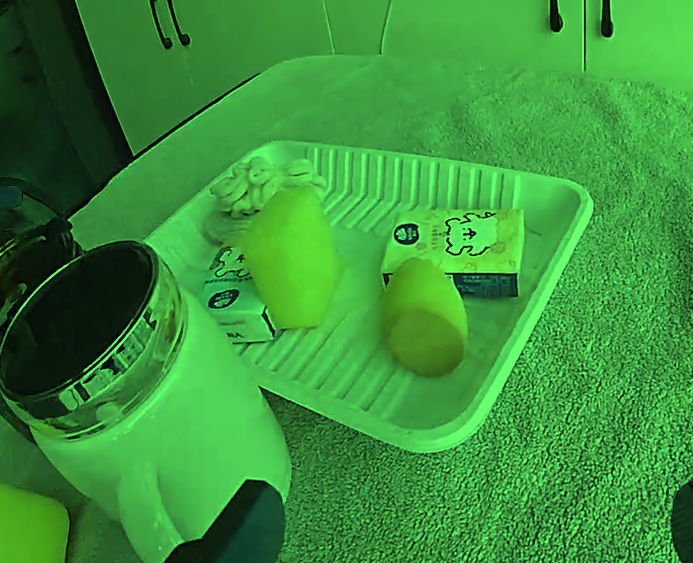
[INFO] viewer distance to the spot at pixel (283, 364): 292 mm
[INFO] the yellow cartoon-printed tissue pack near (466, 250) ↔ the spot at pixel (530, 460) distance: 117 mm
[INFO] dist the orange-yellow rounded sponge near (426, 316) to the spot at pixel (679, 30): 495 mm
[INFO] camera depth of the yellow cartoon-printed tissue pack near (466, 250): 282 mm
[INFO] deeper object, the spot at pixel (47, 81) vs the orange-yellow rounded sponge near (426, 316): the spot at pixel (47, 81)
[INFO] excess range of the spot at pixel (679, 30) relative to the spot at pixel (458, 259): 196 mm
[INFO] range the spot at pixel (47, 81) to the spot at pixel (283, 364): 1270 mm
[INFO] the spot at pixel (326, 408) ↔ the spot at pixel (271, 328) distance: 85 mm
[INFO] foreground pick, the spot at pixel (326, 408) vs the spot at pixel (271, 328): the spot at pixel (326, 408)
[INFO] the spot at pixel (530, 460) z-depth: 212 mm
